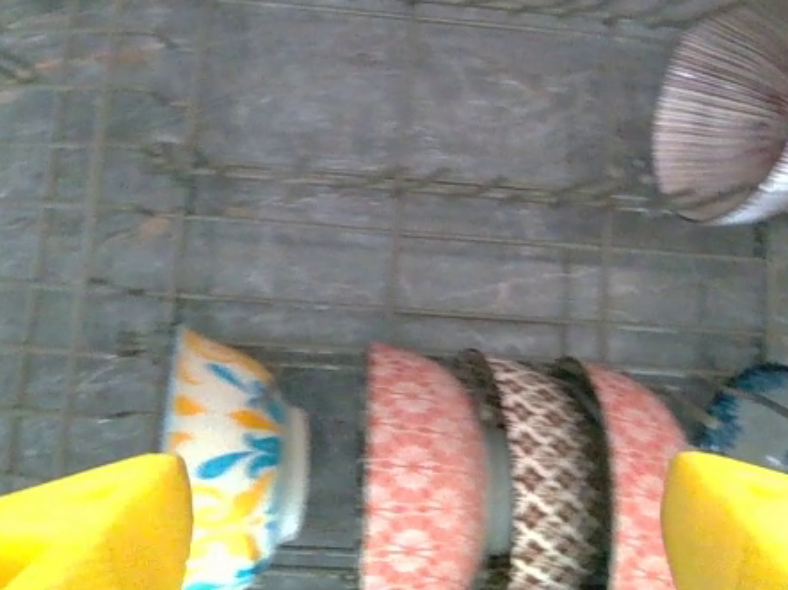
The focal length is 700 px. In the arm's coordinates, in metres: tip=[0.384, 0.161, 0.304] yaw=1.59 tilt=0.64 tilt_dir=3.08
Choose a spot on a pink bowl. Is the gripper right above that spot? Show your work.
Pink bowl: pixel (424, 471)
Where the gripper would land: (402, 407)
Gap right in the image ≈ 0.008 m
Gap up in the image ≈ -0.020 m
Image right, in the arm's axes = (cos(yaw), sin(yaw)) = (cos(1.59), sin(1.59)) = (-0.019, 1.000)
Image up, in the arm's axes = (-sin(yaw), cos(yaw)) = (-1.000, -0.019)
Move = gap right × image right + gap up × image up = 0.008 × (-0.019, 1.000) + (-0.020) × (-1.000, -0.019) = (0.020, 0.008) m
Target = tip + move = (0.384, 0.161) + (0.020, 0.008) = (0.404, 0.169) m
Length of the move = √(0.020² + 0.008²) = 0.022 m
Lined up (within 0.02 m)? 0.022 ≥ 0.02, so no
